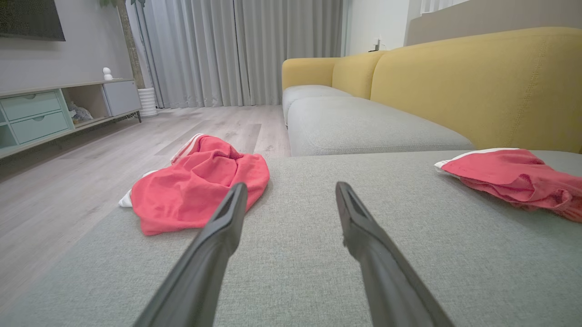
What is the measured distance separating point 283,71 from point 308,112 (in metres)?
2.010

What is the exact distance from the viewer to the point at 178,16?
3.135m

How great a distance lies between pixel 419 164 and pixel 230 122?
2.391m

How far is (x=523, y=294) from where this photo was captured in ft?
0.601

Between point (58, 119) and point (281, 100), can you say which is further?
point (281, 100)

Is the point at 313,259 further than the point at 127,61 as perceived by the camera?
No

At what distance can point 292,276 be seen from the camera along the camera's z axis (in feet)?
0.689

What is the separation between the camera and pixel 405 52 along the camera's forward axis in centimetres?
123.0

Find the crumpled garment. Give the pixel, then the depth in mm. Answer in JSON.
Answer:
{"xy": [195, 190], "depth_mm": 280}

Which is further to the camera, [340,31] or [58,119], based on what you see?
[340,31]

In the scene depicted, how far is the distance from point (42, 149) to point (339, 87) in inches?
111.04

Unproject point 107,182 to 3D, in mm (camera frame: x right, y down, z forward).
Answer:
(-1065, 54, 1253)

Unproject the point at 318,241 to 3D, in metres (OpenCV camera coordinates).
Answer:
(0.030, 0.076, 0.246)

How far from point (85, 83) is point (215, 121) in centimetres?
119.6

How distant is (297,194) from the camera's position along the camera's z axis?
332 millimetres

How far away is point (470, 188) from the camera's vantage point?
0.326m

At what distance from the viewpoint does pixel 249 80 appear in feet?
11.685

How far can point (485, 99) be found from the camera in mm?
708
